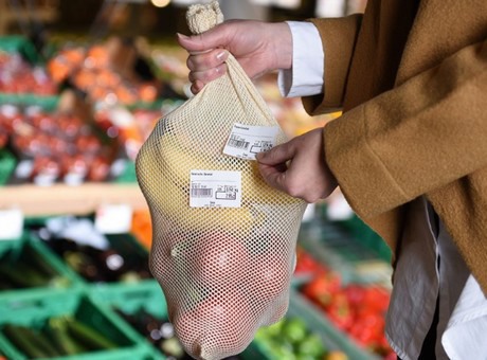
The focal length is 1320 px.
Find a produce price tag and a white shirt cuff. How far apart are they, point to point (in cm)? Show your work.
Produce price tag: at (250, 140), depth ~ 152.3 cm
White shirt cuff: at (303, 63), depth ~ 164.5 cm
Difference in the image plane ~ 12.1 cm
Depth difference = 164.5 - 152.3 = 12.2 cm
Total distance = sqrt(difference in the image plane**2 + depth difference**2) = sqrt(12.1**2 + 12.2**2) = 17.2 cm
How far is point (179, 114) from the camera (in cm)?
155.0
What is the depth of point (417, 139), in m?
1.392
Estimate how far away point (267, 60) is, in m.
1.633
